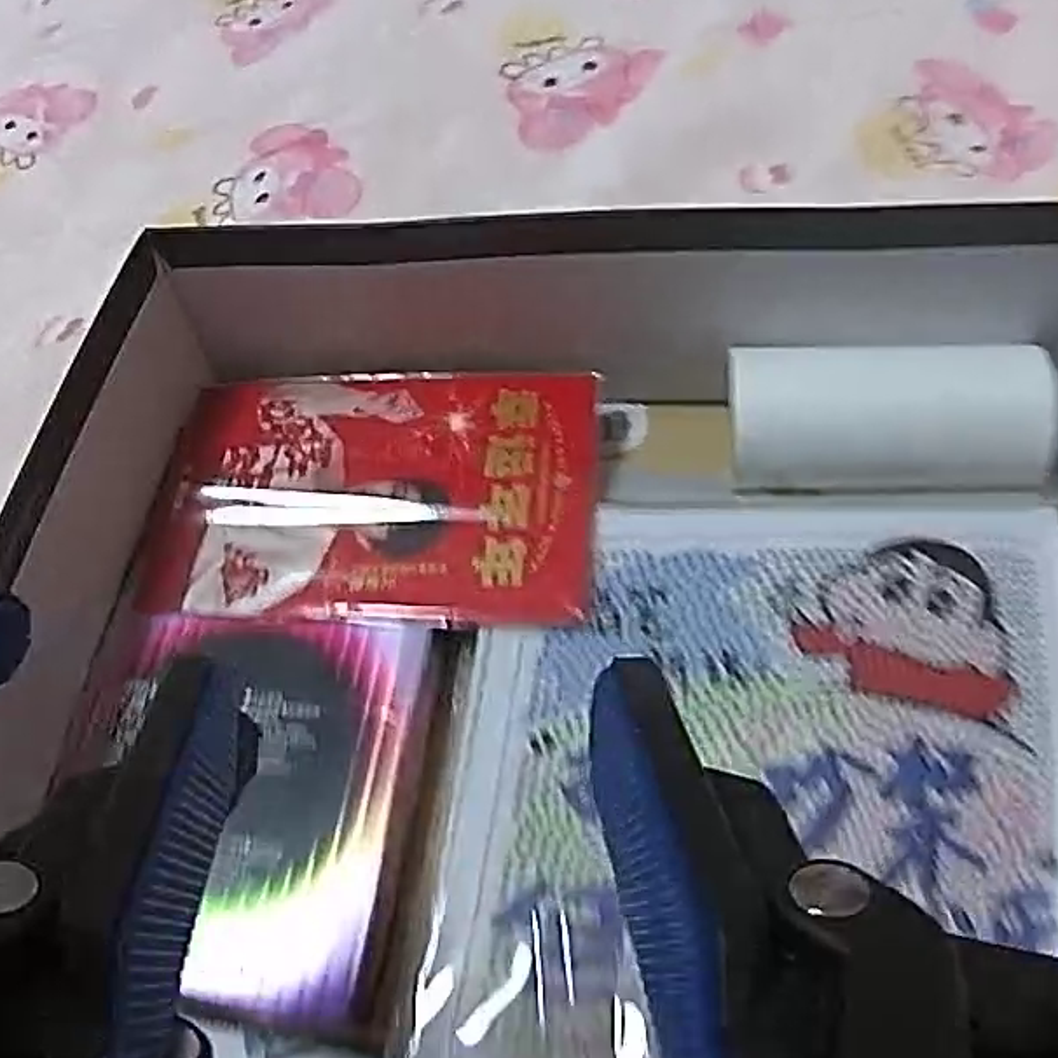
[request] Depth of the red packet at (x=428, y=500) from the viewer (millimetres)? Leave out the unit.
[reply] 323
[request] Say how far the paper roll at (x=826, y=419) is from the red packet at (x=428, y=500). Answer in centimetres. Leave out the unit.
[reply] 12
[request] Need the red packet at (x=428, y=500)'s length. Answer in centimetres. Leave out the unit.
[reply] 14
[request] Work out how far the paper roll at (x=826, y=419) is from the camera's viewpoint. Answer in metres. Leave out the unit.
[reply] 0.29
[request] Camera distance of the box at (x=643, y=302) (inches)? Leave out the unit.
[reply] 12
